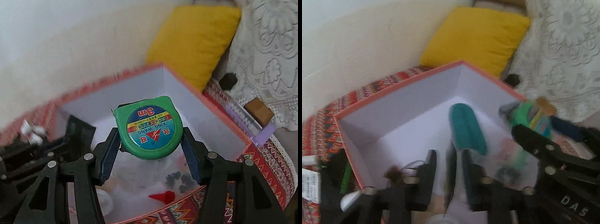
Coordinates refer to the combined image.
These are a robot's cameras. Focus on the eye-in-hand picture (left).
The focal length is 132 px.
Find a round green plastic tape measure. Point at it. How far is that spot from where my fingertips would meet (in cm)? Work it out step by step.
Where the fingertips would meet: pixel (151, 132), depth ≈ 12.9 cm
Round green plastic tape measure: pixel (150, 128), depth ≈ 10.1 cm
Ahead = object depth − fingertip depth = 10.1 − 12.9 = -2.8 cm
Right of the fingertips ≈ -0.1 cm
Down from the fingertips ≈ -1.2 cm
Distance = √(ahead² + right² + down²) = √((-2.8)² + (-0.1)² + (-1.2)²) = 3.0 cm
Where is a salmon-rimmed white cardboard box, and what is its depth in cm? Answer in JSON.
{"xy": [217, 114], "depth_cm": 22.3}
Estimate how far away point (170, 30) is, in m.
0.524
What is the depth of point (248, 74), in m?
0.354
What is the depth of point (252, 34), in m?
0.282
